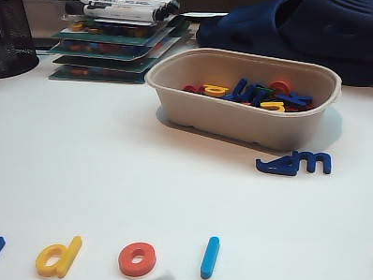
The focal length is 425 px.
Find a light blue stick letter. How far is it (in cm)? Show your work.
Pixel: (210, 256)
Endpoints: (203, 279), (216, 236)
Size in pixels = sqrt((216 - 203)**2 + (279 - 236)**2) = 45 px
Real size ~ 3.2 cm
Distance from the camera = focal length * real size / size in pixels = 425 * 3.2 / 45 = 30.2 cm
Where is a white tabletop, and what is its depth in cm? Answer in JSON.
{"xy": [48, 161], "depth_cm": 39.2}
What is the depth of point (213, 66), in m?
0.48
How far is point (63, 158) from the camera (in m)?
0.40
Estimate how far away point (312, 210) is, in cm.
32.4
